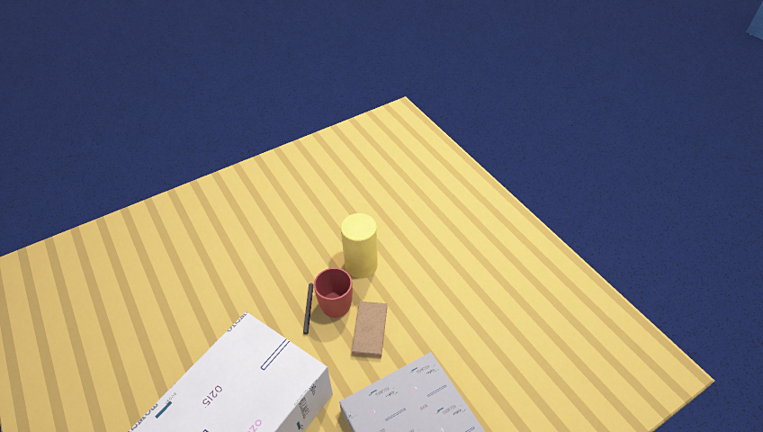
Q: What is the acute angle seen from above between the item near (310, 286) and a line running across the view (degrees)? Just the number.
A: 89
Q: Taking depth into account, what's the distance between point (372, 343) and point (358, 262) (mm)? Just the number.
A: 109
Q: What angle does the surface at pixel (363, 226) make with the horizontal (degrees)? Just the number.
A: 0
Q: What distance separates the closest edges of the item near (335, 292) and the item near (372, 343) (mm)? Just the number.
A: 10
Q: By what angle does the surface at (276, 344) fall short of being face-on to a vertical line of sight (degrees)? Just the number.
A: 0
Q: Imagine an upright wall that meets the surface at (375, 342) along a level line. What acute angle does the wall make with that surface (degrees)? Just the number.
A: 90
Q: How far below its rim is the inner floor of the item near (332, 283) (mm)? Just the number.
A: 48
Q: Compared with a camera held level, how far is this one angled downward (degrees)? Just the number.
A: 49
